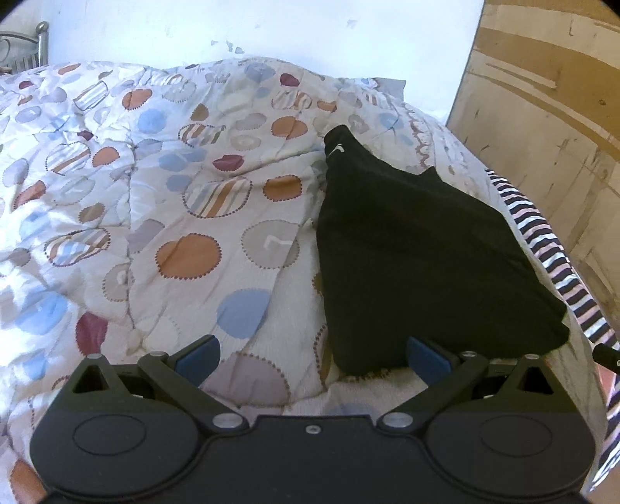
Say which is nearer to the lens: the spot at (92, 175) or the spot at (251, 399).
Answer: The spot at (251, 399)
Distance of the spot at (135, 223) from the lens?
Answer: 27.3 cm
How far back from the lens is the spot at (184, 228)?
Answer: 27.9 cm
Pick the farther one: the spot at (291, 98) or the spot at (481, 468).
Answer: The spot at (291, 98)
Depth of the spot at (386, 125) from the viewer?
Answer: 52.5 cm
